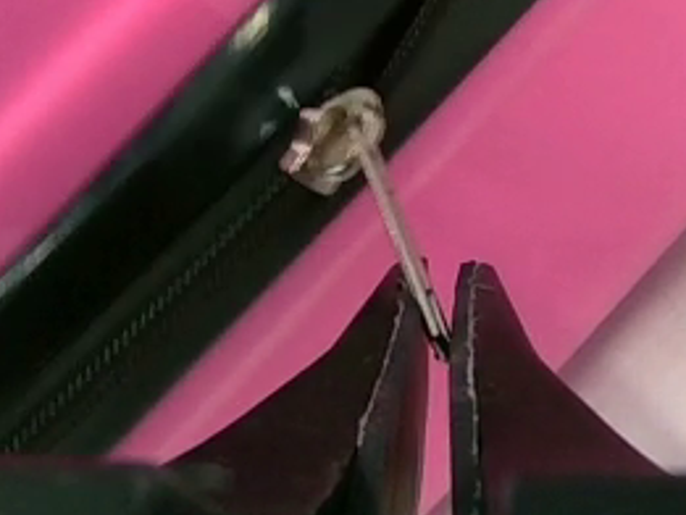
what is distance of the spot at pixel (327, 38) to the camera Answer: 0.140 m.
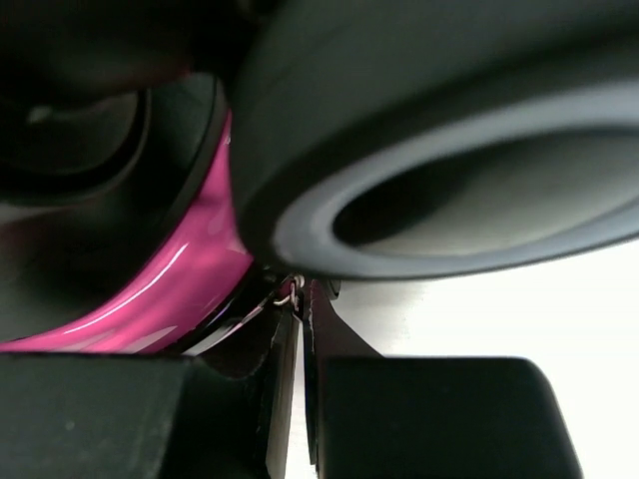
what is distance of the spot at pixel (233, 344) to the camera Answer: 0.086 m.
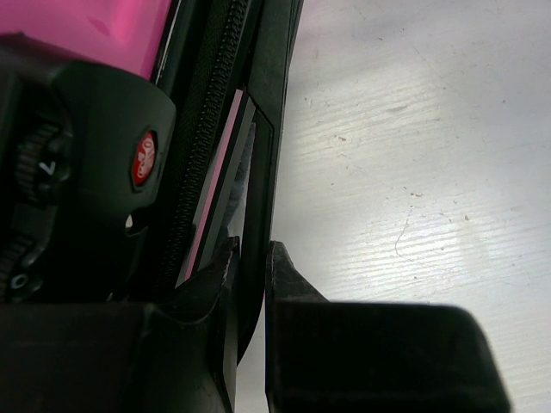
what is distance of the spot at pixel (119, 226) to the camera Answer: 0.096 m.
